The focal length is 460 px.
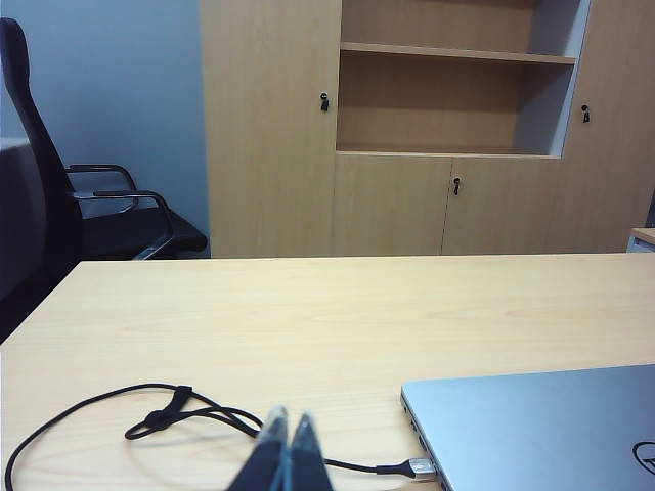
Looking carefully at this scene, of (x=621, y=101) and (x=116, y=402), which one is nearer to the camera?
(x=116, y=402)

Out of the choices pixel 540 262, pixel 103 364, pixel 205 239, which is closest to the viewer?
pixel 103 364

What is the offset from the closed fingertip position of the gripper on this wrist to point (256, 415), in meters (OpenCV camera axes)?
(-0.057, 0.103, 0.292)

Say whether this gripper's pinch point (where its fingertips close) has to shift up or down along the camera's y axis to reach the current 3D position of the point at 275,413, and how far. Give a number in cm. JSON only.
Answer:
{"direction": "down", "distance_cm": 9.8}

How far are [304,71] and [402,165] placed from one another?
0.549 meters

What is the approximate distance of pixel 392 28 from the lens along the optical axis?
2194 mm

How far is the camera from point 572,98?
6.579 feet

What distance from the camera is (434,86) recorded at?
2.313 m

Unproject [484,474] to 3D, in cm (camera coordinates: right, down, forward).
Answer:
(9.9, 15.2, 31.2)

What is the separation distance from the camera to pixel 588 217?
2.198 m

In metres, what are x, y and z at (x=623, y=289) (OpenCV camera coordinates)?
(0.422, 0.064, 0.686)

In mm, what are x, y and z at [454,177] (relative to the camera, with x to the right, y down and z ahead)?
(516, -301, 2020)

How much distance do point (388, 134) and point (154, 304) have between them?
1.952 meters

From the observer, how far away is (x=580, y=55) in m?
1.948

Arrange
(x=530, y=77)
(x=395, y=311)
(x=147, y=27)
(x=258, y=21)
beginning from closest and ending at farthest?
(x=395, y=311) → (x=258, y=21) → (x=147, y=27) → (x=530, y=77)

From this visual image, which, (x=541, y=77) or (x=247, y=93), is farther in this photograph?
(x=541, y=77)

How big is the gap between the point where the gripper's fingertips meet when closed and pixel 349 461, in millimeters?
278

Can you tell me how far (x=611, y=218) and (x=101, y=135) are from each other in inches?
95.96

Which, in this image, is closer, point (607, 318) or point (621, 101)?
point (607, 318)

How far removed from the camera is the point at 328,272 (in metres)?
0.701

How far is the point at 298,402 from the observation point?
406 mm

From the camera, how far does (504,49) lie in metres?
2.318

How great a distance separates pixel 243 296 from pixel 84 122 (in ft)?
6.476

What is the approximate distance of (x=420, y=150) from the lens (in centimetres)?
215.4

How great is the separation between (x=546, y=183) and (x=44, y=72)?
2.291 m

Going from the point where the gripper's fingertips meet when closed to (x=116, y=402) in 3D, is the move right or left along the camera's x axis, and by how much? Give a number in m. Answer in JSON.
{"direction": "left", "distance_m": 0.178}

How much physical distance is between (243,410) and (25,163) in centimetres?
201.9
